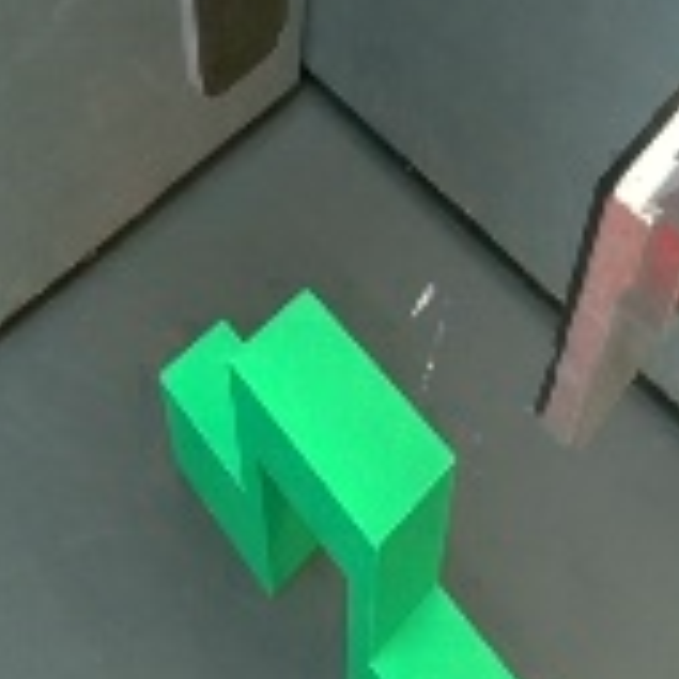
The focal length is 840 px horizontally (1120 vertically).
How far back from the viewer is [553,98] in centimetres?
36.1

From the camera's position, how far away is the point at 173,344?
1.188 feet

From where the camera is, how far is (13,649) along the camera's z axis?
0.30 m

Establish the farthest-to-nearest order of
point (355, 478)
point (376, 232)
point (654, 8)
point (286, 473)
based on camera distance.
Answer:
point (376, 232) > point (654, 8) > point (286, 473) > point (355, 478)

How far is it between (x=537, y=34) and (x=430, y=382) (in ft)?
0.40

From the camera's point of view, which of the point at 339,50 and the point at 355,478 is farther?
the point at 339,50

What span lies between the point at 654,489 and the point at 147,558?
0.652 ft

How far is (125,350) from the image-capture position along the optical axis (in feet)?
1.18

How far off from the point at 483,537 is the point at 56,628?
160 millimetres

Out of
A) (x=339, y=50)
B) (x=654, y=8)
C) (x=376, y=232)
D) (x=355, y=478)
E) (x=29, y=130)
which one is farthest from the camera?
(x=339, y=50)

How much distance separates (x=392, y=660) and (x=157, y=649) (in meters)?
0.09

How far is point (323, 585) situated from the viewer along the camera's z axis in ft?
1.01

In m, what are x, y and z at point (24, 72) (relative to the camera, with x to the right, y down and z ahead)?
(-0.136, -0.086, 0.361)

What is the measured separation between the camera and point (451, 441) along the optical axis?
0.34 metres

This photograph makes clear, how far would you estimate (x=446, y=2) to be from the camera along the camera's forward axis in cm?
39.1

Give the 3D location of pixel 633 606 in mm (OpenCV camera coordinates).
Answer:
(108, 74, 306)

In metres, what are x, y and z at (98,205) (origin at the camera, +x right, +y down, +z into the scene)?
(-0.109, -0.045, 0.380)

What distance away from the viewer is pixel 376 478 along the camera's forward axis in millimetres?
216

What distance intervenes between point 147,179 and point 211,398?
0.13 meters

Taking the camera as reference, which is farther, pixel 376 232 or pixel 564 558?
pixel 376 232

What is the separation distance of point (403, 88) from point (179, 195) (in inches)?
4.54

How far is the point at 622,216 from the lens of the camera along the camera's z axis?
111mm

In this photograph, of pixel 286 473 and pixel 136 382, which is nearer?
pixel 286 473
